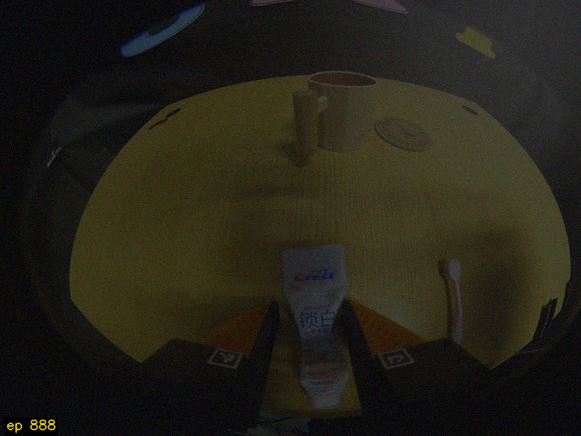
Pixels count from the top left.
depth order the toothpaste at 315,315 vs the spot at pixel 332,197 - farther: spot at pixel 332,197
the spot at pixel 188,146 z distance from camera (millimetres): 285
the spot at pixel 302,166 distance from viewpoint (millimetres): 218
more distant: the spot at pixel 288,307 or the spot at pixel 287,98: spot at pixel 287,98
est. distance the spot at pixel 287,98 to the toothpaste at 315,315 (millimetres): 410
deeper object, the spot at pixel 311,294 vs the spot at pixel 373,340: spot at pixel 311,294
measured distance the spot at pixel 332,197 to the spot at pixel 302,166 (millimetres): 59
